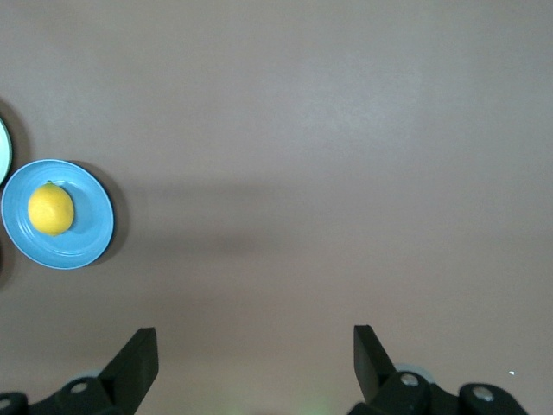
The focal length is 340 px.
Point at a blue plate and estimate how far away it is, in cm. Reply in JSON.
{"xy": [75, 248], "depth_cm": 61.0}
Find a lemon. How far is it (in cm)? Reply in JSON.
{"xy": [50, 211], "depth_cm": 54.2}
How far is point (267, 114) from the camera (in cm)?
56.3
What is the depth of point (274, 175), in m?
0.583
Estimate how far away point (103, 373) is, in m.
0.113
